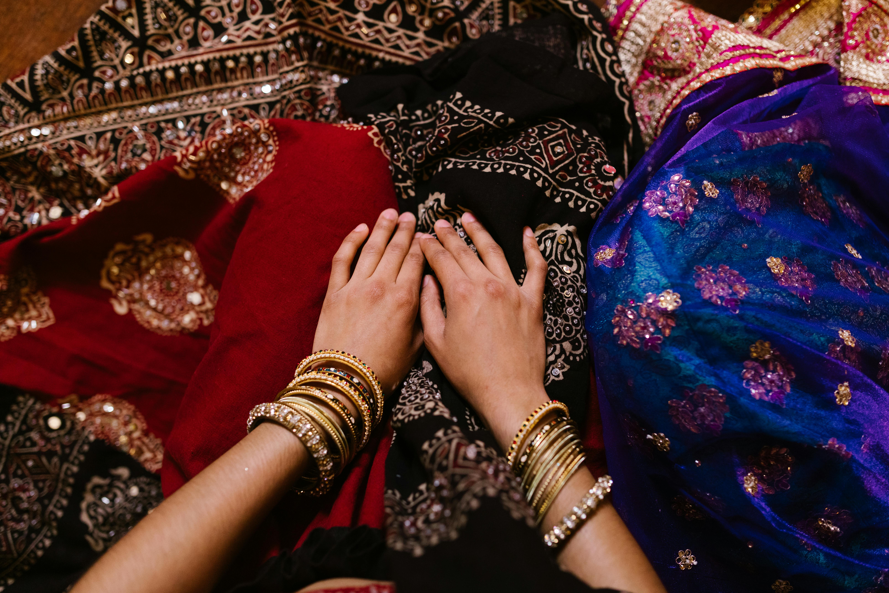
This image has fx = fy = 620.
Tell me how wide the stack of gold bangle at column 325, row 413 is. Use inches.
~3 inches
